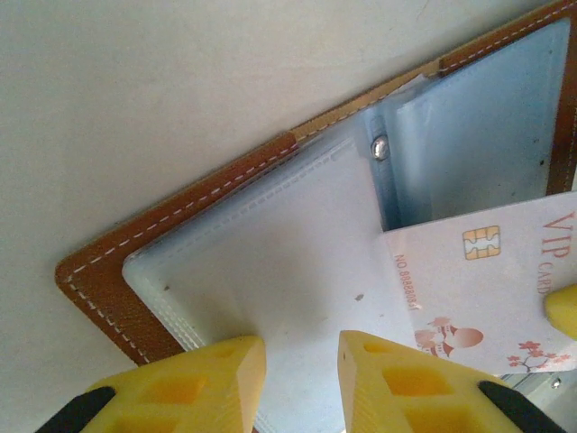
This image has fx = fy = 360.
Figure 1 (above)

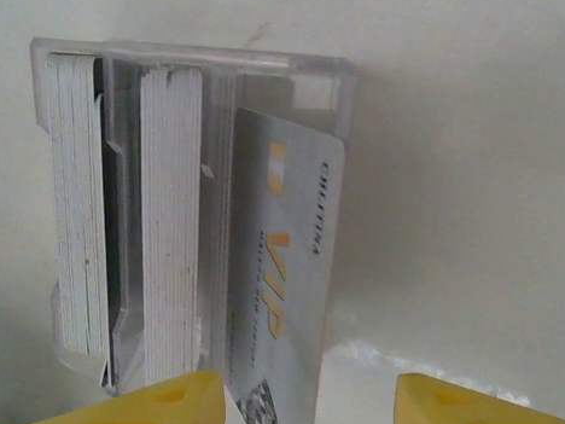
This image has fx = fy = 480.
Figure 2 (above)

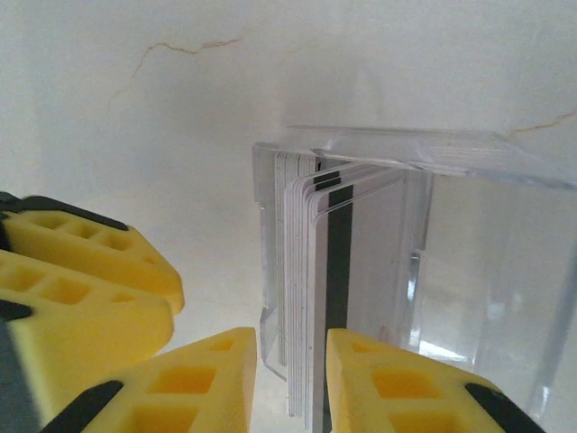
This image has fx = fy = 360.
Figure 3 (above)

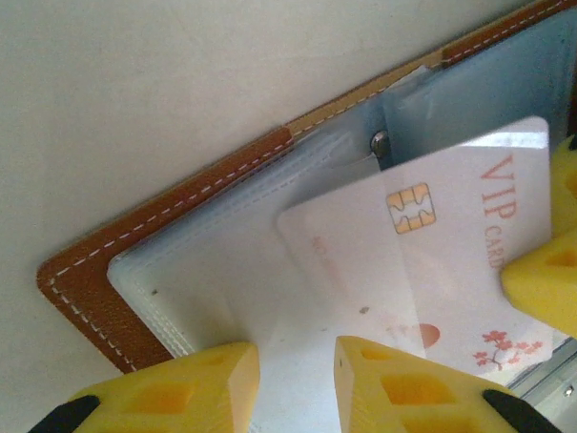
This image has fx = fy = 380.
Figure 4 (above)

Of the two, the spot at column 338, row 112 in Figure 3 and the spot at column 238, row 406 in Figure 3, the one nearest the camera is the spot at column 238, row 406 in Figure 3.
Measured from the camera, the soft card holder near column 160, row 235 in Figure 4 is 7.6 centimeters away.
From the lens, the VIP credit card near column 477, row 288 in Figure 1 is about 10.3 centimeters away.
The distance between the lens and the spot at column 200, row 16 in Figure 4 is 6.6 centimeters.
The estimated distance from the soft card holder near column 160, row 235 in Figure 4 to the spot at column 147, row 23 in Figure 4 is 3.9 centimeters.
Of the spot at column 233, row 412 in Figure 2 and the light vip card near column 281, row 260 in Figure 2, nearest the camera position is the light vip card near column 281, row 260 in Figure 2.
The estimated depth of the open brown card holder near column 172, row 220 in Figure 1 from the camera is 7.6 centimeters.
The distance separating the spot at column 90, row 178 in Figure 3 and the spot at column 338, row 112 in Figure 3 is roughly 22.8 centimeters.
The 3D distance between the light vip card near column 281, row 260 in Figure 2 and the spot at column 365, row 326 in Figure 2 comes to 6.5 centimeters.
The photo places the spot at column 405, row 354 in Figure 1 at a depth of 7.4 centimeters.
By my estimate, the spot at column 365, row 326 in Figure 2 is 16.0 centimeters from the camera.
